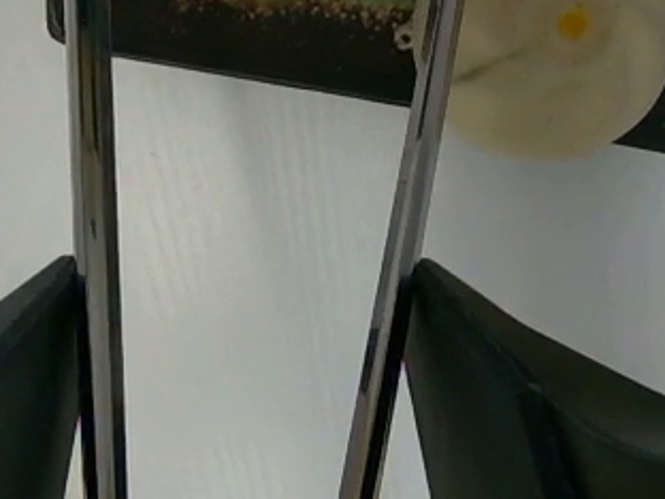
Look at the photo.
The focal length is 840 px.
Depth to point 655,73, please.
=> Roughly 18.1 centimeters from the viewpoint.
Range to point 604,184?
=> Looks like 24.5 centimeters.
How much farther off is point 386,485 than point 293,7?
=> Estimated 11.0 centimeters.
At what distance from the camera does point 587,380 appear?
=> 9.4 centimeters from the camera.
